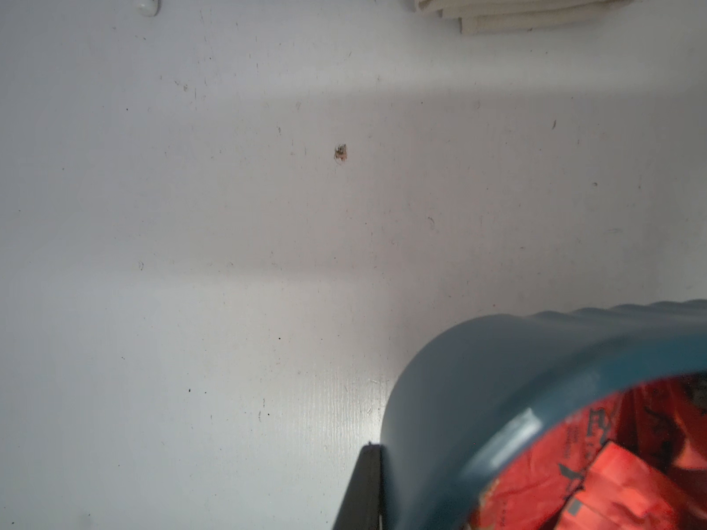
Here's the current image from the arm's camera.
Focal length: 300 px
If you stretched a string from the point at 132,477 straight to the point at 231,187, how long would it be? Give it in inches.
9
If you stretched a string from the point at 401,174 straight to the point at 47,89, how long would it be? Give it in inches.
10
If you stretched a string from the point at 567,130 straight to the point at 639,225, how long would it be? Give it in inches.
3
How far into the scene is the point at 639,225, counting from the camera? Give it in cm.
20
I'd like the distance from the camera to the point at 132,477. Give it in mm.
231
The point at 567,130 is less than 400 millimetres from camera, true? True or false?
True.
